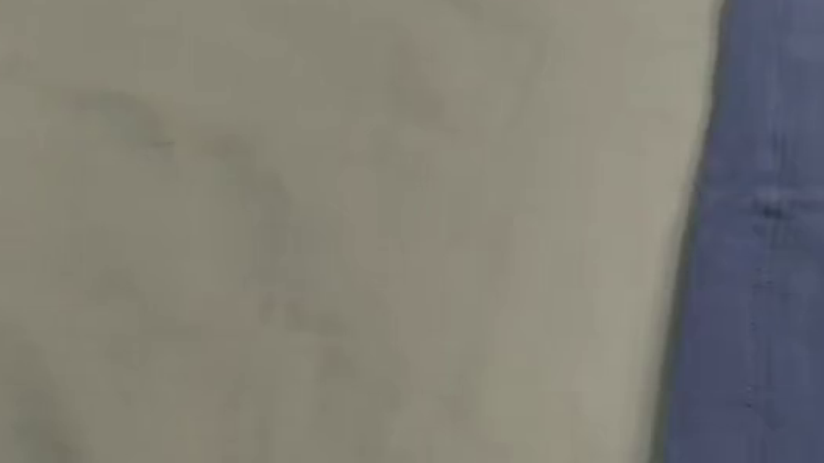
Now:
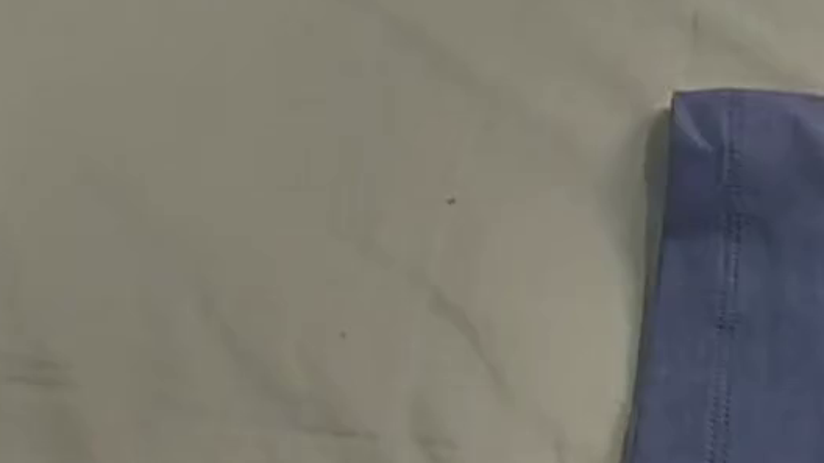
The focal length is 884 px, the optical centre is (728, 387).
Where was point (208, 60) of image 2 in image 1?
out of view
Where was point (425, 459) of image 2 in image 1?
out of view
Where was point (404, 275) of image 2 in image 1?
out of view
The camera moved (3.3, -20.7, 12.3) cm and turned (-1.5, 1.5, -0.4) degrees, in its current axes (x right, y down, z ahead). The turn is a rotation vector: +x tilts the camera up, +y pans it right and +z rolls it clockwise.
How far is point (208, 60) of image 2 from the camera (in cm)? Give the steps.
Match in image 1: out of view, so can't triangulate
Depth by eye: about 27.4 cm
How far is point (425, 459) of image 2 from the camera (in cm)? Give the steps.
Match in image 1: out of view, so can't triangulate
Depth by eye: about 18.4 cm
